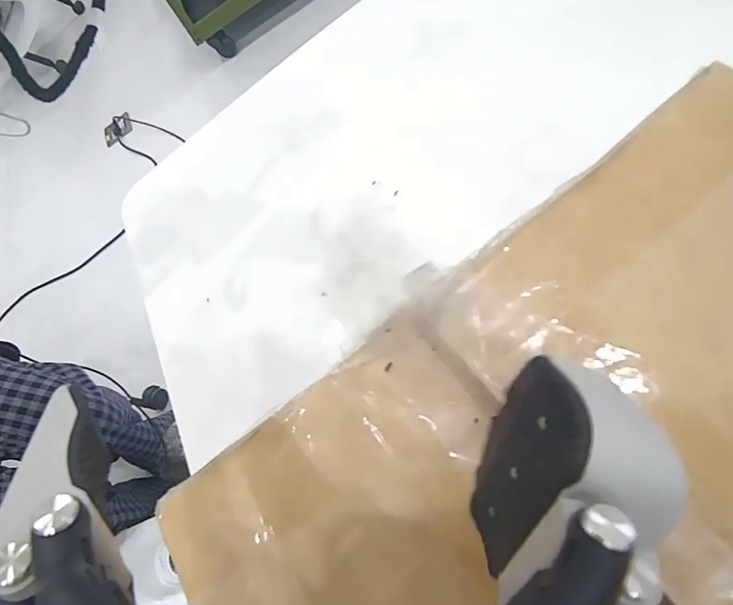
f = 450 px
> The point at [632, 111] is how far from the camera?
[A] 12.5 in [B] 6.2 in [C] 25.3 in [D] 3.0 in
A
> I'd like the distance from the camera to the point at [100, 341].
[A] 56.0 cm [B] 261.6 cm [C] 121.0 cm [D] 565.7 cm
C
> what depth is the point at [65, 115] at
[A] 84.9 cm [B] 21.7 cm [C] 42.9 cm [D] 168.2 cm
D
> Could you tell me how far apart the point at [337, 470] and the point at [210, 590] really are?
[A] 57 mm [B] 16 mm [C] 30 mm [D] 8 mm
A
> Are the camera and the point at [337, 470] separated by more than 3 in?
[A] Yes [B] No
A
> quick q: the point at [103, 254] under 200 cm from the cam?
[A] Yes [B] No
A
